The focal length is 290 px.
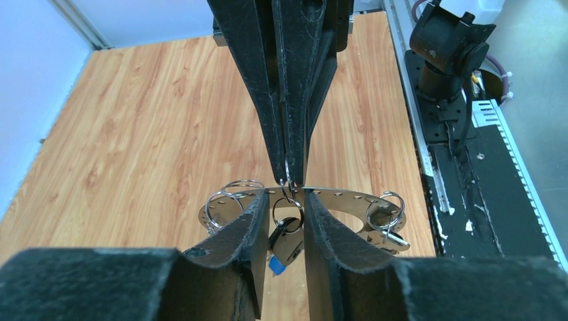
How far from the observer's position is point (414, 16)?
1.856ft

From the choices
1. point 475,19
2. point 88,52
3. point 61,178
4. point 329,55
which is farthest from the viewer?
point 88,52

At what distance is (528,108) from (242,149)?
450 mm

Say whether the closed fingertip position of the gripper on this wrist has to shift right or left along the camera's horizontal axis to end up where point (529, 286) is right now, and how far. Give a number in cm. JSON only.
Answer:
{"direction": "right", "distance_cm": 2.8}

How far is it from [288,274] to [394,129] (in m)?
0.272

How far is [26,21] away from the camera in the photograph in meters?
0.596

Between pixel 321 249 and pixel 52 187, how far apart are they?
628mm

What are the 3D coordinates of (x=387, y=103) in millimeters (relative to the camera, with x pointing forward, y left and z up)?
(484, -165, 100)

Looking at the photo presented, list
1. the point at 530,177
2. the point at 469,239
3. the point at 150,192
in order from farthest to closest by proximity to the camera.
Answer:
the point at 150,192 → the point at 530,177 → the point at 469,239

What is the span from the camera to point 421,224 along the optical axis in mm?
380

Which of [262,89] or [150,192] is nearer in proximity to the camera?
[262,89]

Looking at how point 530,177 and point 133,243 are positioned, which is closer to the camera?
point 530,177

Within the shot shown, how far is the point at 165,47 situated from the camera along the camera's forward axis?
0.673 m

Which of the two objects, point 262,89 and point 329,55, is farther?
point 329,55

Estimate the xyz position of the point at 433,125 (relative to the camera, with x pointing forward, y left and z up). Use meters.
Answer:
(0.441, -0.220, 0.058)

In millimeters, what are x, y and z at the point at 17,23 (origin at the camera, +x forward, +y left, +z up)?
(578, 547, 281)

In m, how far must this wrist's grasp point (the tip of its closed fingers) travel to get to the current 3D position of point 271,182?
0.301

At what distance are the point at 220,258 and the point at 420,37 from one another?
1.348 ft

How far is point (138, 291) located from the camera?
31mm

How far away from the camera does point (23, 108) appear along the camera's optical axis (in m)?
0.576

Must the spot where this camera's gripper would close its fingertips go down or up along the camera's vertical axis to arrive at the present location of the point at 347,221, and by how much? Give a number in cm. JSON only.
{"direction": "down", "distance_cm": 6.2}

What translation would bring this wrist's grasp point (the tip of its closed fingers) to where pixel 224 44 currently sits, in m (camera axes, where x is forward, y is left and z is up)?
(0.037, 0.041, 0.094)

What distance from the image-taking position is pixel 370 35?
57.3 cm

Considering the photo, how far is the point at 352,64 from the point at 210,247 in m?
0.527

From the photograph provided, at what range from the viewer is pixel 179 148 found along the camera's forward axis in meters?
0.515

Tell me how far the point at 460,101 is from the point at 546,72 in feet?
0.507

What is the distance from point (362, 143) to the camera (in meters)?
0.456
